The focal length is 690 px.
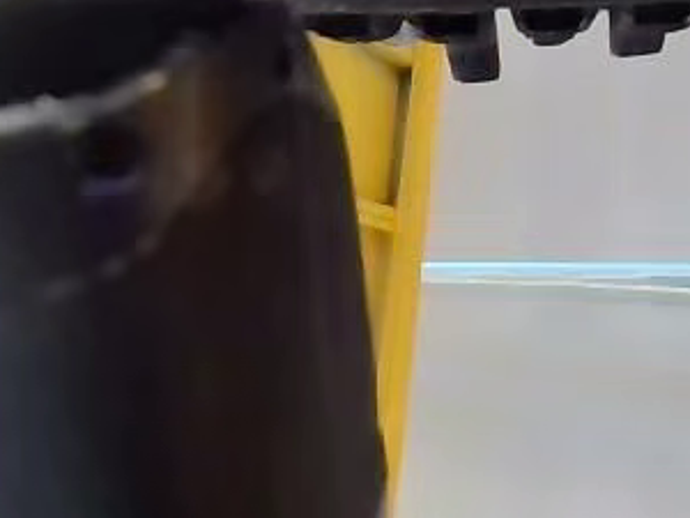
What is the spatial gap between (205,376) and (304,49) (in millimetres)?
30

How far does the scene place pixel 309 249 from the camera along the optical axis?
0.063 meters

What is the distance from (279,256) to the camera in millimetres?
60

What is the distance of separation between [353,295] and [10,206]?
0.119 feet

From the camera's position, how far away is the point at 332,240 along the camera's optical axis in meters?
0.068

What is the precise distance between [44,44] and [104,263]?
19mm

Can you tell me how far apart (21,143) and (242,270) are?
0.060ft

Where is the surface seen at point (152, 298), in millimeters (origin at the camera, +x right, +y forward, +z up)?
(-13, 52, -3)

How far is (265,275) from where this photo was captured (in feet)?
0.192

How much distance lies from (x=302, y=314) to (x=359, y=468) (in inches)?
0.81

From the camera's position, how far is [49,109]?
4.7 centimetres

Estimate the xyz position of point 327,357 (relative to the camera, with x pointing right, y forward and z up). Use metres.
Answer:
(-0.001, 0.067, -0.009)

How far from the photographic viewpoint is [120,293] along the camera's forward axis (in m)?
0.051

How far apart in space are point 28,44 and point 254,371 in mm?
31

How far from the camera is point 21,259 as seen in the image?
0.048 metres

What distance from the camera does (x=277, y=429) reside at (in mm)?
62

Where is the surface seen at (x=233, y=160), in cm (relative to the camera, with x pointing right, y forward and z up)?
(-0.9, 5.5, 0.8)

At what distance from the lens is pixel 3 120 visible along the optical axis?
0.148ft
